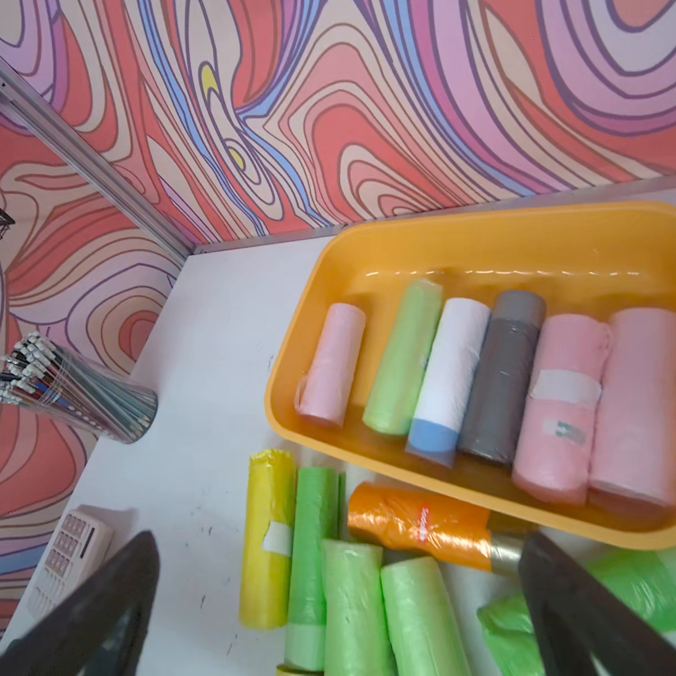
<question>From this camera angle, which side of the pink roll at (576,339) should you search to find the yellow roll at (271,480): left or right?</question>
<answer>left</answer>
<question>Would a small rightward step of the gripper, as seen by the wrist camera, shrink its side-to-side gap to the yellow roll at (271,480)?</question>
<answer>no</answer>
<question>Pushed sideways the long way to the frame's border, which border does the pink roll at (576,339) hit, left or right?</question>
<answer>left</answer>
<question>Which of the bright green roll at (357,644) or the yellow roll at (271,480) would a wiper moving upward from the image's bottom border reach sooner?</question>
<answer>the bright green roll</answer>
